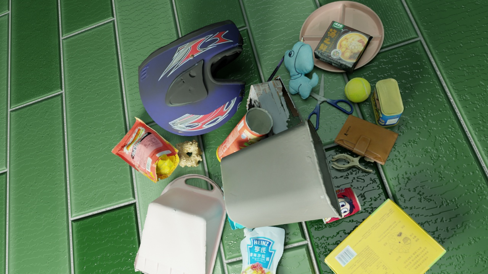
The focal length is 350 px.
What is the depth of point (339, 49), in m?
0.92
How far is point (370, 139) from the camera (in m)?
0.87
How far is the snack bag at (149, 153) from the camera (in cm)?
98.8
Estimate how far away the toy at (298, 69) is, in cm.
96.9
